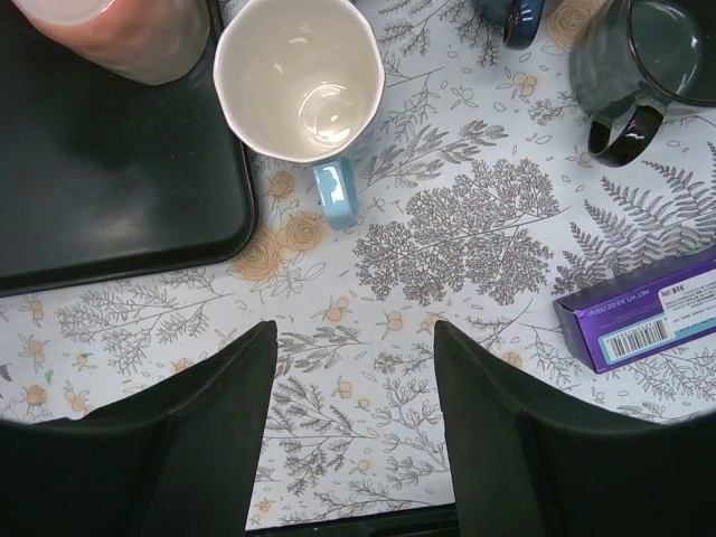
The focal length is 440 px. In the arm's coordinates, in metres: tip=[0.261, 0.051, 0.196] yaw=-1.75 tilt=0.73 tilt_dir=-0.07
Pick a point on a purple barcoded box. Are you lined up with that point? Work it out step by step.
Purple barcoded box: pixel (660, 313)
Spot straight below the gripper: (382, 263)
Gap right in the picture ~ 0.181 m
Gap up in the picture ~ -0.025 m
Picture right, in the arm's axes = (cos(yaw), sin(yaw)) = (cos(-1.75), sin(-1.75)) = (-0.178, -0.984)
Picture up, in the arm's axes = (-sin(yaw), cos(yaw)) = (0.984, -0.178)
Move = gap right * picture right + gap up * picture up = 0.181 * (-0.178, -0.984) + (-0.025) * (0.984, -0.178) = (-0.057, -0.174) m
Goal = tip + move = (0.261, 0.051) + (-0.057, -0.174) = (0.204, -0.123) m
Length of the move = sqrt((-0.057)**2 + (-0.174)**2) = 0.183 m
Lined up (within 0.02 m)? 0.183 >= 0.02, so no
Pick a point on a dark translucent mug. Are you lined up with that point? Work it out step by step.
Dark translucent mug: pixel (655, 56)
Spot straight below the gripper: (382, 263)
Gap right in the picture ~ 0.181 m
Gap up in the picture ~ 0.141 m
Picture right, in the arm's axes = (cos(yaw), sin(yaw)) = (cos(-1.75), sin(-1.75)) = (-0.178, -0.984)
Picture up, in the arm's axes = (-sin(yaw), cos(yaw)) = (0.984, -0.178)
Move = gap right * picture right + gap up * picture up = 0.181 * (-0.178, -0.984) + 0.141 * (0.984, -0.178) = (0.107, -0.203) m
Goal = tip + move = (0.261, 0.051) + (0.107, -0.203) = (0.368, -0.152) m
Length of the move = sqrt(0.107**2 + (-0.203)**2) = 0.229 m
Lined up (within 0.02 m)? 0.229 >= 0.02, so no
